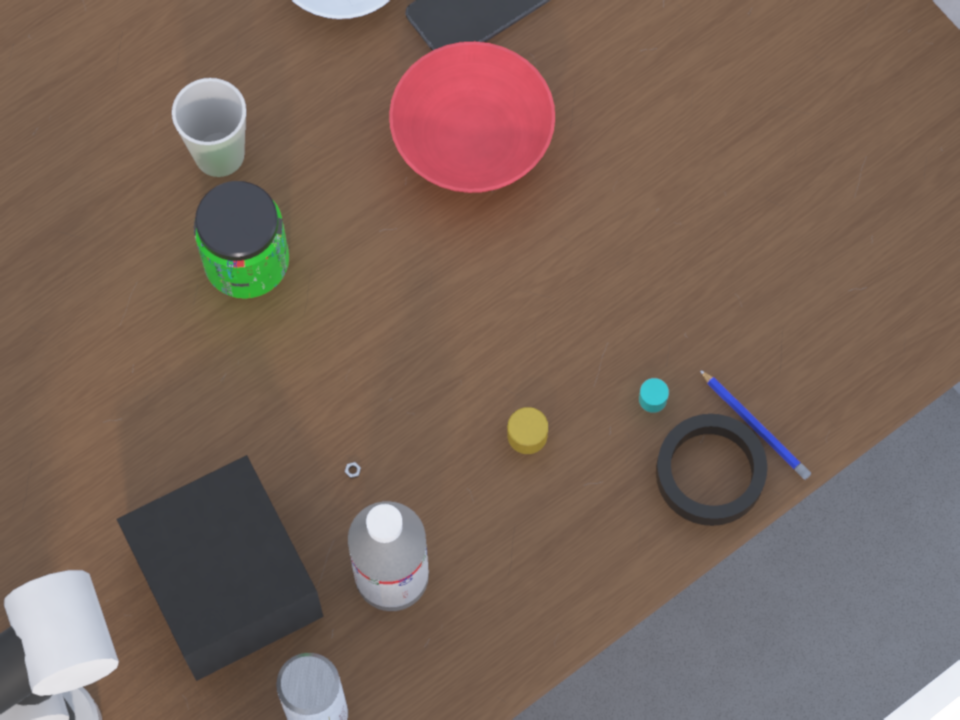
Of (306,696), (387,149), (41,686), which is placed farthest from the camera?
(387,149)

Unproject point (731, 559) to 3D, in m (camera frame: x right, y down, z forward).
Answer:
(0.301, 0.239, 2.857)

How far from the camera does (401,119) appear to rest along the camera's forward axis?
2.291 m

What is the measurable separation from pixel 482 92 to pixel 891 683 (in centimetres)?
93.6

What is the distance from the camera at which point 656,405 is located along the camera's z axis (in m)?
2.200

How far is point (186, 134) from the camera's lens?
2.262 m

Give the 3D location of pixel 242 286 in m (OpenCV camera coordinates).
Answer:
(-0.222, -0.069, 2.223)

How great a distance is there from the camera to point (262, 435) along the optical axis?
7.257 ft

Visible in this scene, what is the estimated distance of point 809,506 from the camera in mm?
2880

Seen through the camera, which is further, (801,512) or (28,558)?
(801,512)

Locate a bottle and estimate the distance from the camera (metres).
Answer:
(389, 555), 2.024 metres

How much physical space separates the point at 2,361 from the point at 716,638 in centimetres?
99.2

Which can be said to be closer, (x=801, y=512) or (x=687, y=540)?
(x=687, y=540)

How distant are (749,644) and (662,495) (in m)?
0.686

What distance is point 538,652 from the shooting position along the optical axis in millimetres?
2142

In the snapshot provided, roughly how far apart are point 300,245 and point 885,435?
58.1 centimetres

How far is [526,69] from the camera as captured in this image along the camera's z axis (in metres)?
2.296

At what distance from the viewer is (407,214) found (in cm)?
228.8

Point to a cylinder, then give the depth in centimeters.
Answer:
(527, 430), 218.4 centimeters
